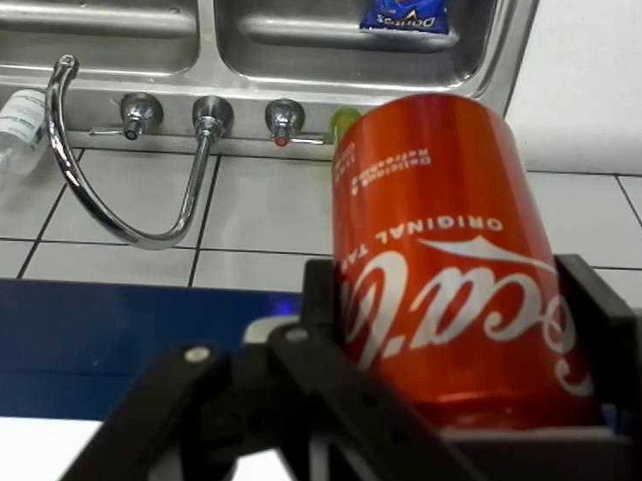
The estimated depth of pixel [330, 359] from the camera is 110 mm.
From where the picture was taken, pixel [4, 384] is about 261 mm away.
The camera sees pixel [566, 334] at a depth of 135 mm.
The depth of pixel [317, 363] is 109 mm.
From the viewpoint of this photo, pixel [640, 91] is 875 mm away.
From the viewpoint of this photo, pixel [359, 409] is 94 mm away.
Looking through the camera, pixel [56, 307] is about 292 mm away.
